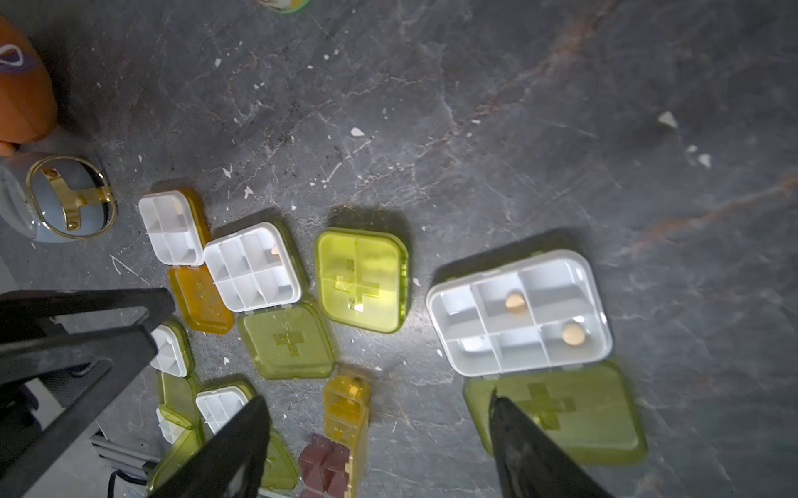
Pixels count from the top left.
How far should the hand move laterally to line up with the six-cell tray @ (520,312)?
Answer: It comes to 8.0 centimeters to the right.
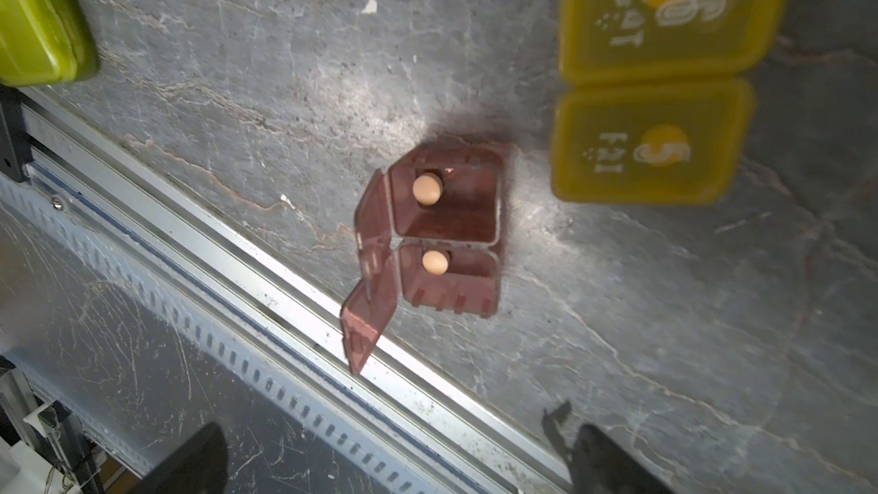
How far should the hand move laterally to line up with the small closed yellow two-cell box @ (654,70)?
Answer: It comes to 5.7 centimeters to the right.
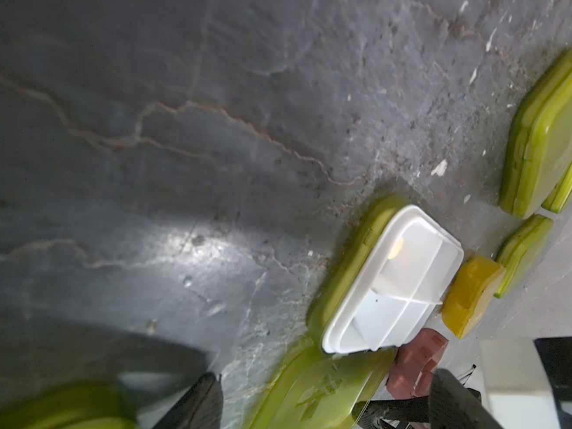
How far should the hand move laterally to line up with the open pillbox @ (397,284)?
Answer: It comes to 3.1 centimeters to the right.
